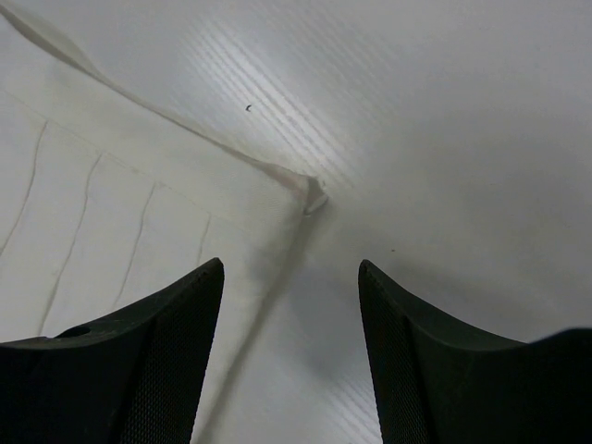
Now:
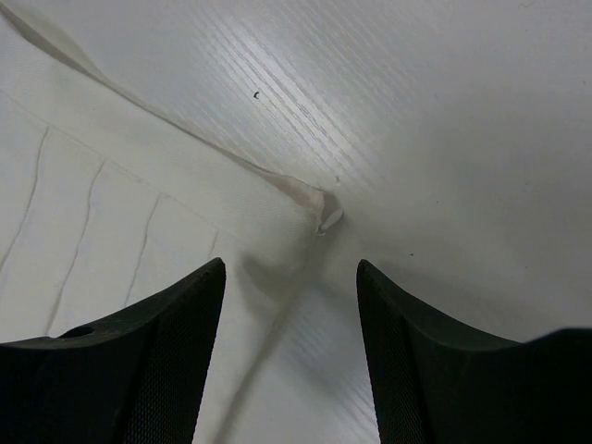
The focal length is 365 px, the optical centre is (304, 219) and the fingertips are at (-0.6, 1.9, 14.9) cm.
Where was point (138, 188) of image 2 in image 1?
[134, 178]
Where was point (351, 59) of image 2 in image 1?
[334, 75]
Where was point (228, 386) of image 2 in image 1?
[221, 363]
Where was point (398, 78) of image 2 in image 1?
[376, 92]
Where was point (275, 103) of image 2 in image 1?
[266, 115]
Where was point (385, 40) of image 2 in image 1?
[364, 59]
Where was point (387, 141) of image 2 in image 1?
[368, 149]
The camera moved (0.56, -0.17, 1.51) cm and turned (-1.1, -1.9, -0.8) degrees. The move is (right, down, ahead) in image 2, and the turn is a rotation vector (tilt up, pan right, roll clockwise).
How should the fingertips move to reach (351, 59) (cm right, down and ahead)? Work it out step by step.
In image 1: (334, 75)
Lens distortion: small
With the camera's turn undone = (334, 75) rotated by (1.1, 1.9, 0.8) degrees = (349, 67)
Parallax in y = 67 - 59 = 8 px, too small to triangulate
Estimated depth ≈ 14.6 cm
Right of the camera = (x - centre x) × depth / focal length = (351 - 304) × 14.6 / 365 = 1.9 cm
Down from the camera = (y - centre y) × depth / focal length = (59 - 219) × 14.6 / 365 = -6.4 cm
Offset = (right, down, depth) - fingertips = (1.9, -6.4, 14.6) - (-0.6, 1.9, 14.9) = (2.5, -8.3, -0.3) cm
Between the fingers? no
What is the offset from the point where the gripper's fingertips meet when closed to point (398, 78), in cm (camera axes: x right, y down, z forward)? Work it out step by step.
In image 1: (376, 92)
Lens distortion: small
With the camera's turn undone = (376, 92) rotated by (1.1, 1.9, 0.8) degrees = (391, 84)
Parallax in x = 391 - 398 = -7 px, too small to triangulate
Estimated depth ≈ 14.3 cm
Right of the camera = (x - centre x) × depth / focal length = (398 - 304) × 14.3 / 365 = 3.7 cm
Down from the camera = (y - centre y) × depth / focal length = (78 - 219) × 14.3 / 365 = -5.5 cm
Offset = (right, down, depth) - fingertips = (3.7, -5.5, 14.3) - (-0.6, 1.9, 14.9) = (4.3, -7.4, -0.6) cm
Between the fingers? no
